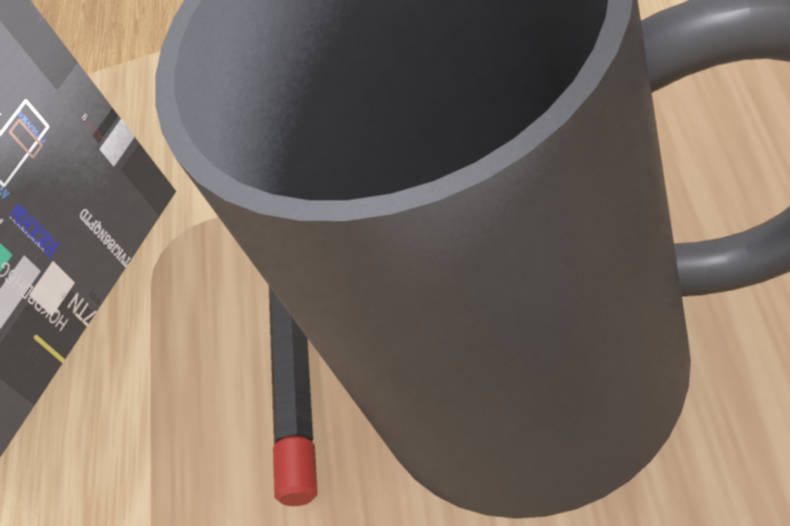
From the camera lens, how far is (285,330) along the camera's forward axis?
23.7 cm

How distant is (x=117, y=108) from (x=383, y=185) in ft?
0.42

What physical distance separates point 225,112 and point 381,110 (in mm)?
41

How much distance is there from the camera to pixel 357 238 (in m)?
0.13

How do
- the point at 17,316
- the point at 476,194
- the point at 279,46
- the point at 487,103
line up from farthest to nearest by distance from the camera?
the point at 17,316 → the point at 487,103 → the point at 279,46 → the point at 476,194

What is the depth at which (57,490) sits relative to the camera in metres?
0.24

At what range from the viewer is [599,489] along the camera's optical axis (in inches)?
7.91

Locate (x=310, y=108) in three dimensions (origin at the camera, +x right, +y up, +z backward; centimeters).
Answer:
(-1.5, 2.7, -18.7)

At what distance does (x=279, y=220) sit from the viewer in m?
0.13

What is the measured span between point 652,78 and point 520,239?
0.03m

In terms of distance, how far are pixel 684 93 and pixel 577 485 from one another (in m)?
0.10

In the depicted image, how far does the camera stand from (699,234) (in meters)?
0.23

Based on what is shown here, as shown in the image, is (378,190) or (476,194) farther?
(378,190)

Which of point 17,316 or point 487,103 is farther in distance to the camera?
point 17,316

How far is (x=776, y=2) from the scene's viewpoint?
14.4cm

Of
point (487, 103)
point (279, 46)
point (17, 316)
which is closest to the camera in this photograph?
point (279, 46)

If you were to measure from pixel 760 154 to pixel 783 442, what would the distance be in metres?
0.07

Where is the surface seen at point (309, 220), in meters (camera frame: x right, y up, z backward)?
(-0.010, 0.005, -0.128)

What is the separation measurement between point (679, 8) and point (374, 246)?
0.182ft

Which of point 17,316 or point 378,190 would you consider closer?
point 378,190

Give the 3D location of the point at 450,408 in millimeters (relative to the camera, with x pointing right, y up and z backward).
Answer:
(9, -23, -168)

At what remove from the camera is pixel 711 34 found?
5.69 inches

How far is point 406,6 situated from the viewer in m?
0.18
